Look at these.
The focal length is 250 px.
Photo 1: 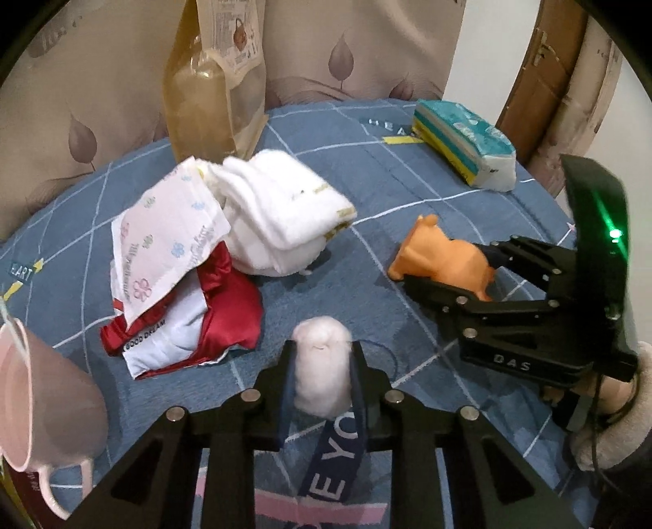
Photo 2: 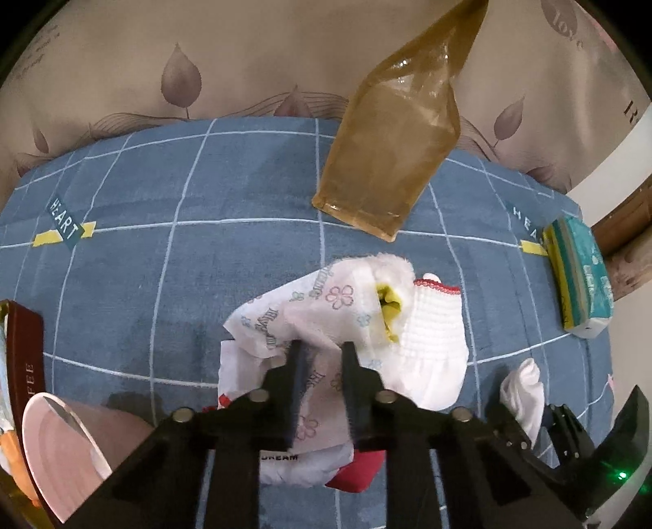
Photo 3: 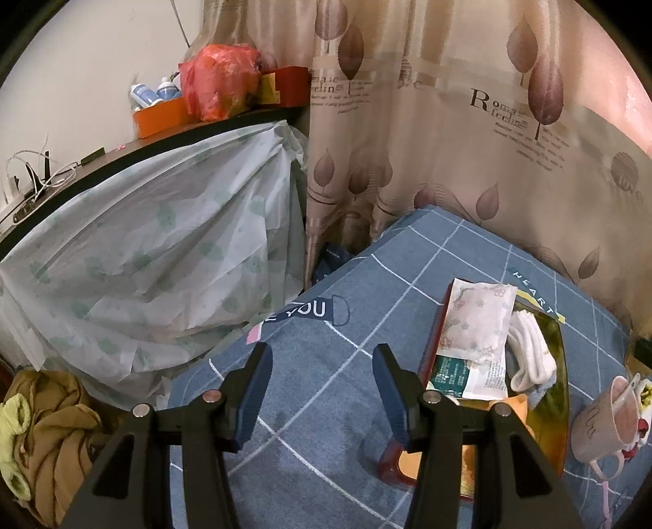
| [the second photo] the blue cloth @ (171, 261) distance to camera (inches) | 6.7 |
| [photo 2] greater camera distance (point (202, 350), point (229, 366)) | point (202, 350) |
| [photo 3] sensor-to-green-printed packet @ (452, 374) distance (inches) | 8.2 |
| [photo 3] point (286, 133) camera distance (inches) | 23.9 |
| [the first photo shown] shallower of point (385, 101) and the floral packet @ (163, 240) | floral packet @ (163, 240) |
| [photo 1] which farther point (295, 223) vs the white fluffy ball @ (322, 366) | point (295, 223) |
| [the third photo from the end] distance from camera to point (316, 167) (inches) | 9.8 |
